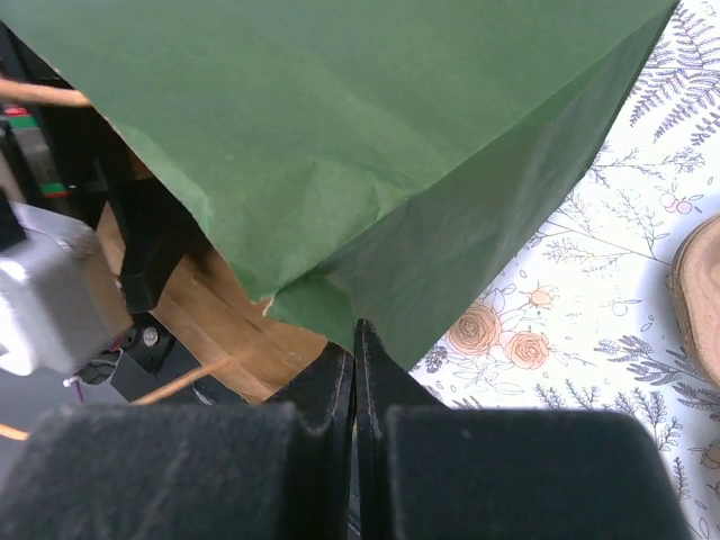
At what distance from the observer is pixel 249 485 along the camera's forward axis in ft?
0.099

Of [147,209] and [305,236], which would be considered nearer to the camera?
[305,236]

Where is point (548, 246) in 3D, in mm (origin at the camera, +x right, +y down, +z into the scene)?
(133, -20, 312)

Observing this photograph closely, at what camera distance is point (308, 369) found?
10.0 centimetres

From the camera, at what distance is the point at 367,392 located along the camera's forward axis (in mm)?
87

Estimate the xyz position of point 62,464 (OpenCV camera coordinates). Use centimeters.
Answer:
(-2.1, 1.3, 3.1)

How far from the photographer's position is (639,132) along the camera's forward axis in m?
0.296

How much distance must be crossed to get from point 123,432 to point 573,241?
1.055 ft

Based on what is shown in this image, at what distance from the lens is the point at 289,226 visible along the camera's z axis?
0.097 meters

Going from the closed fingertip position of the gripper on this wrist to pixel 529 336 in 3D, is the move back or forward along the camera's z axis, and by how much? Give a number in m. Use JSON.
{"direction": "forward", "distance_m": 0.162}

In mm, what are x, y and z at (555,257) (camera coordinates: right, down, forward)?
(137, -13, 309)

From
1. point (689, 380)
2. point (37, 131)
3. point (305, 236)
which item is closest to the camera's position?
point (305, 236)

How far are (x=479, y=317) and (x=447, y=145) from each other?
229 mm

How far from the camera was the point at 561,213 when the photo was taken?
0.310m

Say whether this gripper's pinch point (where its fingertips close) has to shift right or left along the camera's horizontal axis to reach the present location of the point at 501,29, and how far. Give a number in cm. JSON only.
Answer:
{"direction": "right", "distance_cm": 4.7}

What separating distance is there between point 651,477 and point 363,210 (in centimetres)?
8.0

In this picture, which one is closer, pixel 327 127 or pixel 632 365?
pixel 327 127

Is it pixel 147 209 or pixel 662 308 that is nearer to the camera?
pixel 147 209

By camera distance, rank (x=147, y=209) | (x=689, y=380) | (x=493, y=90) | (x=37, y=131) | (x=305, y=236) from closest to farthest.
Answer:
(x=305, y=236) → (x=493, y=90) → (x=37, y=131) → (x=147, y=209) → (x=689, y=380)

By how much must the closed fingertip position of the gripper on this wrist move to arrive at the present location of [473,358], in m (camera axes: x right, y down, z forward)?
(0.084, 0.042, 0.177)

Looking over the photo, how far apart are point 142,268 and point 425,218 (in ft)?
0.422

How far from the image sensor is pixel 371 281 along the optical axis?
123mm

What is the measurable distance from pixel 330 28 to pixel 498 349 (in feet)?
0.837

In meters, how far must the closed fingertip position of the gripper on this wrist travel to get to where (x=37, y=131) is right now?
0.129

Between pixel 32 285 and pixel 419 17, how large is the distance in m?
0.131

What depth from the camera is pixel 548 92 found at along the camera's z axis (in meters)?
0.136

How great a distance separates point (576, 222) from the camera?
30.6cm
